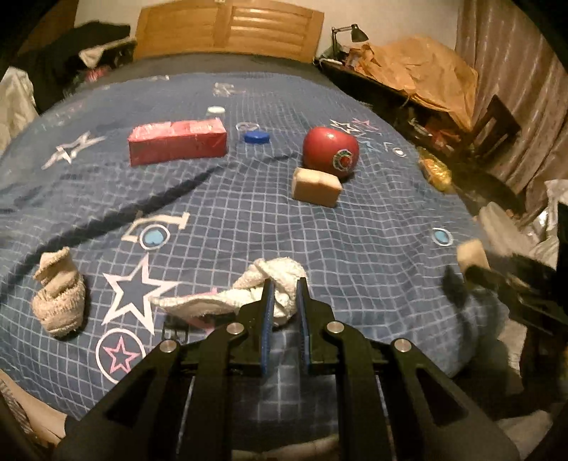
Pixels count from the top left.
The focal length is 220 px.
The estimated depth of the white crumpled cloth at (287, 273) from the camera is 13.5cm.
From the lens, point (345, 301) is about 16.5cm away.
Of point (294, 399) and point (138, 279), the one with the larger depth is point (138, 279).
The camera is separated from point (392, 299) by 17.6cm.
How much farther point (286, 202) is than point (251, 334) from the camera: 15.8cm.
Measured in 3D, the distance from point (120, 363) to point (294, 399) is 11.7cm.
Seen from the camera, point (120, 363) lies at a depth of 9.3cm.
